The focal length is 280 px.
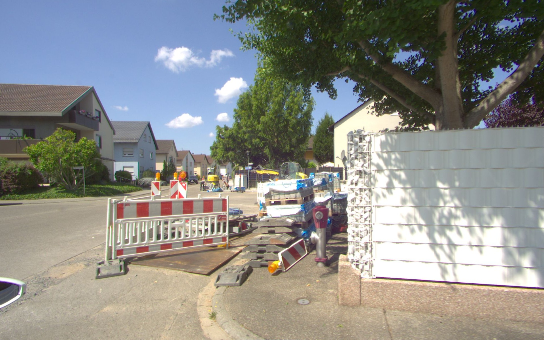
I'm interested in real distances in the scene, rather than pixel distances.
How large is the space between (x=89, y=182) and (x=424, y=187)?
28.8m

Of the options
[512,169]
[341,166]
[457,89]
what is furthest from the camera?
[341,166]

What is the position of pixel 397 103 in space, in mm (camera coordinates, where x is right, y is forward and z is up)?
(2781, 6191, 1533)

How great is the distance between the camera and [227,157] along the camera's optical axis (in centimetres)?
3464

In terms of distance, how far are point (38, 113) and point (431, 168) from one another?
30577 millimetres

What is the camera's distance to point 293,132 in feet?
96.9

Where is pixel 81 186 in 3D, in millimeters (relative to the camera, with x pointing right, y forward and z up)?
(-15837, 23063, -868)

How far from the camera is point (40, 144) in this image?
2016cm

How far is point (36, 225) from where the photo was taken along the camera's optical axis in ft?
25.6

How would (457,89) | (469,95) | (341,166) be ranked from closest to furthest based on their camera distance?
(457,89)
(469,95)
(341,166)

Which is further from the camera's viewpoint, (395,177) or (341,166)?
(341,166)

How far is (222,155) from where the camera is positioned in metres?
34.2

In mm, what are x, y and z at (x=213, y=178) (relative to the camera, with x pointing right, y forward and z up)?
(-7680, 36440, -345)

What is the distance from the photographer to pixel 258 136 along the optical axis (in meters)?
34.9

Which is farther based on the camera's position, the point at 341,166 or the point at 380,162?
the point at 341,166

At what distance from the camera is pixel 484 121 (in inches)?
163

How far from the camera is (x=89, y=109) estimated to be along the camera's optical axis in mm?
30143

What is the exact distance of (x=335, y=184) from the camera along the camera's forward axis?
11.7 meters

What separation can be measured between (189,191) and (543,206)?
8.11 m

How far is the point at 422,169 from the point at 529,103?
13.2 ft

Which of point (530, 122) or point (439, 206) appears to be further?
point (530, 122)

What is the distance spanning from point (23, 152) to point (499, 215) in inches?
1231

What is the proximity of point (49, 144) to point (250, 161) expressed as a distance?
2182cm
